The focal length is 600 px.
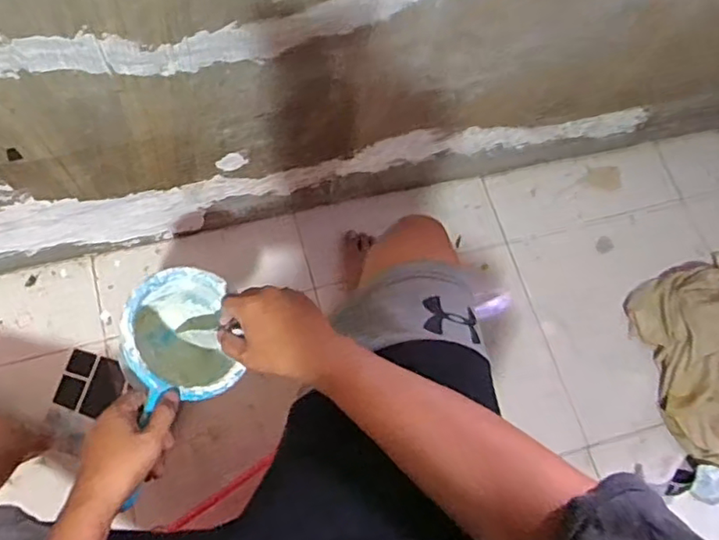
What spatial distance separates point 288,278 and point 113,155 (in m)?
0.457

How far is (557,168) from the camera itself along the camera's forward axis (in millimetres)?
1302

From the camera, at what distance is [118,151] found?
780mm

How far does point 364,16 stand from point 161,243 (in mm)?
648

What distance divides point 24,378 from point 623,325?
1104mm

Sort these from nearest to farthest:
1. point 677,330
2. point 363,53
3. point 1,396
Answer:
point 363,53 < point 1,396 < point 677,330

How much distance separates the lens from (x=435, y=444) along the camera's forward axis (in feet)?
1.638

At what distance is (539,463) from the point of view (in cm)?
48.2

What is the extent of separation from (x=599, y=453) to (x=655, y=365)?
190 millimetres

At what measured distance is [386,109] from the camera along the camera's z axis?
2.961ft

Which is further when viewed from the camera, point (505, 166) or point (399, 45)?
point (505, 166)

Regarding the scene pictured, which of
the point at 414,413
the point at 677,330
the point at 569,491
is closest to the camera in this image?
the point at 569,491

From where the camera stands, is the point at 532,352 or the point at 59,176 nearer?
the point at 59,176

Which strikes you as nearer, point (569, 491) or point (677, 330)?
point (569, 491)

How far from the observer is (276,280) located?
1164 millimetres

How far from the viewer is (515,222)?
1.254m

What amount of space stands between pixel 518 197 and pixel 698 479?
0.582 metres

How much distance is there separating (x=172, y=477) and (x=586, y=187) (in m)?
0.988

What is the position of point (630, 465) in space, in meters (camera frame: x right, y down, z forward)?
(0.464, 0.337, 1.135)

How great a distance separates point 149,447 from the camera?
55.0cm

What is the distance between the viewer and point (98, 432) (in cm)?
53.9

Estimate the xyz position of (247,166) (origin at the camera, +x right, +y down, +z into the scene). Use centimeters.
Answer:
(-18.0, -16.6, 94.2)

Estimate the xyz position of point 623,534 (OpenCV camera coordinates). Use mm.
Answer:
(164, 166, 414)
